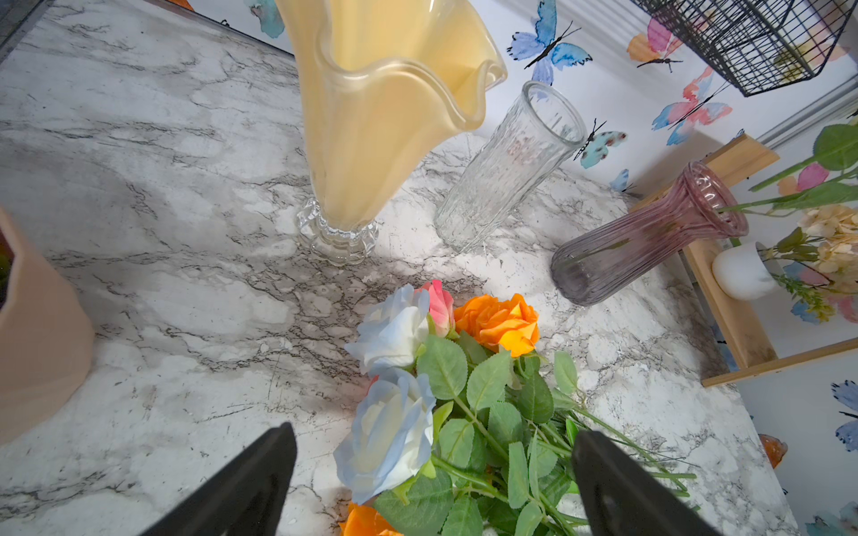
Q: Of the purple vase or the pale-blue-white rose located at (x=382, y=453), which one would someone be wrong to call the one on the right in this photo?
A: the pale-blue-white rose
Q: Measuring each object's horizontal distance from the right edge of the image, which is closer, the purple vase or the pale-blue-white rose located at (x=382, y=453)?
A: the purple vase
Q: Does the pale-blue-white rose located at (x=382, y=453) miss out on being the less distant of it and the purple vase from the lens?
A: no
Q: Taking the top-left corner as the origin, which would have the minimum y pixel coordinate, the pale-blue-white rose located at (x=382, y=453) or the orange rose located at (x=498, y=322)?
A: the orange rose
